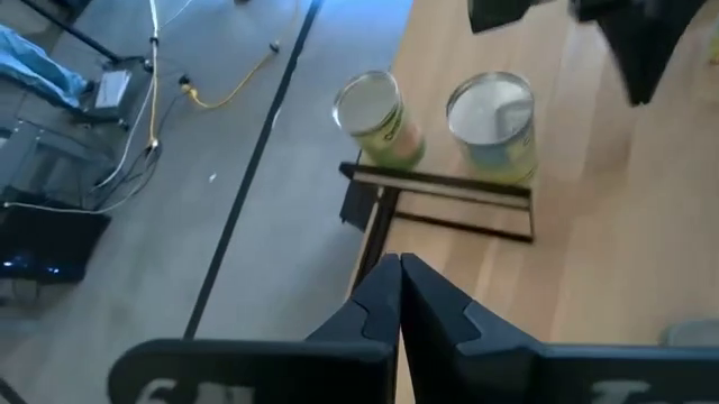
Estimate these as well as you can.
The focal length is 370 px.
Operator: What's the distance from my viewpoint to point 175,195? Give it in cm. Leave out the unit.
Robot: 218
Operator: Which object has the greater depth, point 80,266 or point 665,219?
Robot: point 80,266
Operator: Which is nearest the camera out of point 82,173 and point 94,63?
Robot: point 82,173
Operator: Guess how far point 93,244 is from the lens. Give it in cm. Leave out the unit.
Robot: 236
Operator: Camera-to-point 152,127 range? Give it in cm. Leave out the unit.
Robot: 253
